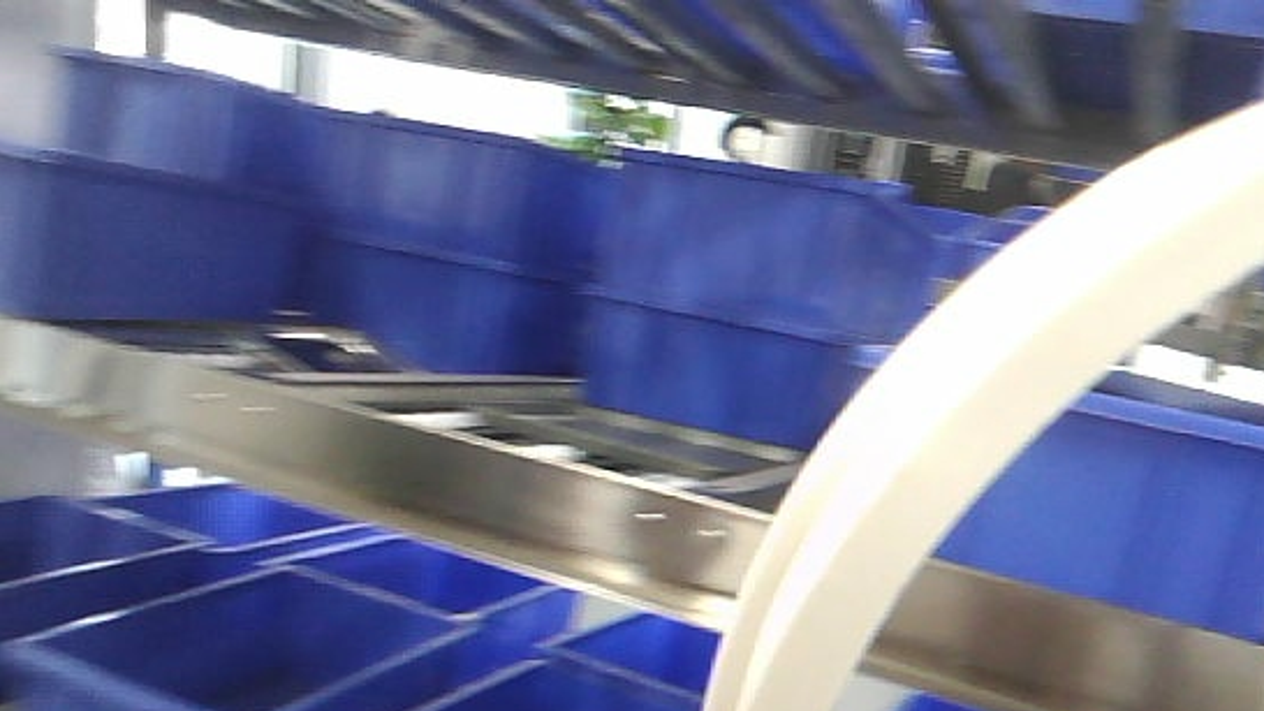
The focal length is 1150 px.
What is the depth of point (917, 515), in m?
0.082
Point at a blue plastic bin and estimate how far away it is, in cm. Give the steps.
Position in the image: (100, 242)
Edge pixels: (135, 317), (150, 170)
Apparent size = sqrt((150 - 135)^2 + (317 - 170)^2) = 148 px
Real size: about 17.9 cm
Depth = focal length * real size / apparent size = 1150 * 17.9 / 148 = 139.1 cm
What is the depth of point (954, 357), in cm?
8.5
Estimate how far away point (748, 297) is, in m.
1.133
